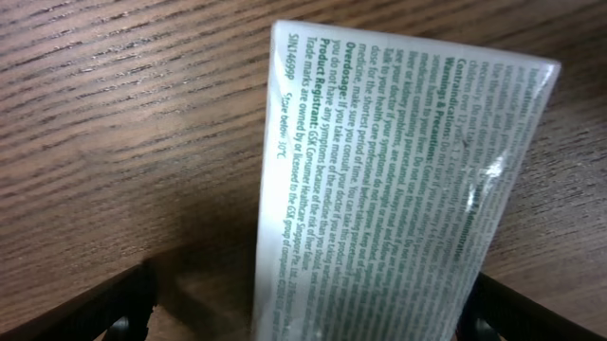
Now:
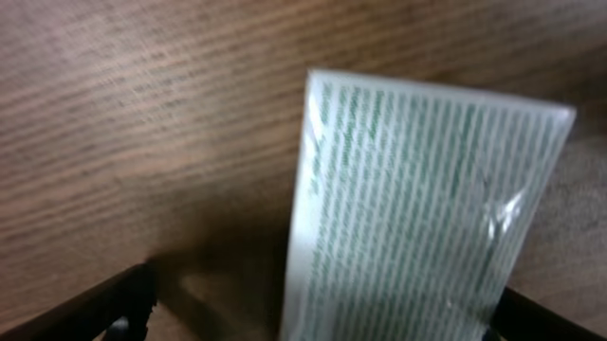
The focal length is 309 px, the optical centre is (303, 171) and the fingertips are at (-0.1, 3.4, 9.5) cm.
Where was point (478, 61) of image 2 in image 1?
[460, 20]
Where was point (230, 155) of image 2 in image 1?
[202, 126]
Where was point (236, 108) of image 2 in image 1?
[205, 74]
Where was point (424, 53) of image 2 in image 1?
[403, 11]
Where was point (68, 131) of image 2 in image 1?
[24, 101]
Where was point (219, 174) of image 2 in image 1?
[191, 146]
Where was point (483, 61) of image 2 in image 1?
[465, 20]
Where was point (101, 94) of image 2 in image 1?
[57, 59]
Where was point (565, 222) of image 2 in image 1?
[550, 192]
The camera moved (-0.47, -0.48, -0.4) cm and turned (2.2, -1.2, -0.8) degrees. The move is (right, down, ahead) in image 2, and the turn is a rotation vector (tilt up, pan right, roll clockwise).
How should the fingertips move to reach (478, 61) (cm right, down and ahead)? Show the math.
In image 1: (460, 20)
Lens distortion: small
Without the rotation = (460, 20) rotated by (-2.2, 1.2, 0.8) degrees = (467, 35)
Shift in y = 35 - 61 = -26 px
Pixels from centre = 35 - 171 = -136 px
Depth = (focal length * move down - pixels from centre * move ahead) / shift = (309 * (-0.48) - (-136) * (-0.4)) / (-26) = (-148.32 - 54.4) / (-26) = -202.72 / (-26) = 7.8 cm
Right of the camera = (x - centre x) * depth / focal length = (478 - 303) * 7.8 / 309 = 4.4 cm
Down from the camera = (y - centre y) * depth / focal length = (61 - 171) * 7.8 / 309 = -2.8 cm
From the fingertips = (right, down, depth) - fingertips = (4.4, -2.8, 7.8) - (-0.1, 3.4, 9.5) = (4.5, -6.2, -1.7) cm
Between the fingers? no
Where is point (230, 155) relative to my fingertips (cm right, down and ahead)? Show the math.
In image 1: (202, 126)
Lens distortion: small
Without the rotation = (202, 126) rotated by (-2.2, 1.2, 0.8) degrees = (210, 137)
Shift in x = 210 - 230 = -20 px
Pixels from centre = 210 - 303 = -93 px
Depth = (focal length * move right - pixels from centre * move ahead) / shift = (309 * (-0.47) - (-93) * (-0.4)) / (-20) = (-145.23 - 37.2) / (-20) = -182.43 / (-20) = 9.1 cm
Right of the camera = (x - centre x) * depth / focal length = (230 - 303) * 9.1 / 309 = -2.1 cm
Down from the camera = (y - centre y) * depth / focal length = (155 - 171) * 9.1 / 309 = -0.5 cm
From the fingertips = (right, down, depth) - fingertips = (-2.1, -0.5, 9.1) - (-0.1, 3.4, 9.5) = (-2.0, -3.9, -0.4) cm
Between the fingers? no
